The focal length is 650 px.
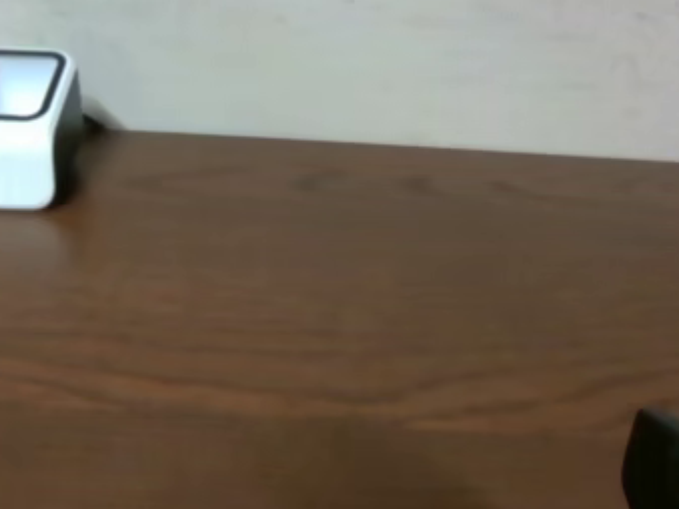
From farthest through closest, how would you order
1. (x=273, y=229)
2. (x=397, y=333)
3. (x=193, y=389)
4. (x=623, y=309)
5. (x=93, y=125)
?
(x=93, y=125) > (x=273, y=229) > (x=623, y=309) > (x=397, y=333) > (x=193, y=389)

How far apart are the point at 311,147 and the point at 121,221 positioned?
0.673 ft

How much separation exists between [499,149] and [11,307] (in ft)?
1.476

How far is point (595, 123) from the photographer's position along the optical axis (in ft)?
2.023

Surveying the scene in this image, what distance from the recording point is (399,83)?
0.587 metres

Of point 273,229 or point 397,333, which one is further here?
point 273,229

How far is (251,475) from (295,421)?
0.038 meters

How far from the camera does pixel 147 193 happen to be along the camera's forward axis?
1.629 feet

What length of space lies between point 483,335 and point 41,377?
0.245 m

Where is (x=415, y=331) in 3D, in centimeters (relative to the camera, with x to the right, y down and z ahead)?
(4.3, 4.5, 38.5)

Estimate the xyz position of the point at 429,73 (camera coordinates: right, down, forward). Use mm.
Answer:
(79, -162, 584)

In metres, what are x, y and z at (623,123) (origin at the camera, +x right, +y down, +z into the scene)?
(0.260, -0.122, 0.618)

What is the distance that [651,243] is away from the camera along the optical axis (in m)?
0.500

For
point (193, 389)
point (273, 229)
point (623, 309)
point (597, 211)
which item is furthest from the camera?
point (597, 211)

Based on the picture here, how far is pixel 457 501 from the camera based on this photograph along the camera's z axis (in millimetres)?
288

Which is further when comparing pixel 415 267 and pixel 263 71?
pixel 263 71

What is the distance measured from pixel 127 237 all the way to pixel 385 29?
0.943ft

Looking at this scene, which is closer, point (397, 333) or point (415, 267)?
point (397, 333)

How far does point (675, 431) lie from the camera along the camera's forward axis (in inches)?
3.56

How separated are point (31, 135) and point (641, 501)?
44.0cm

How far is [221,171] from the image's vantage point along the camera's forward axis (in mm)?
541

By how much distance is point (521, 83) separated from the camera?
0.593 m

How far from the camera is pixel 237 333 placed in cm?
36.7
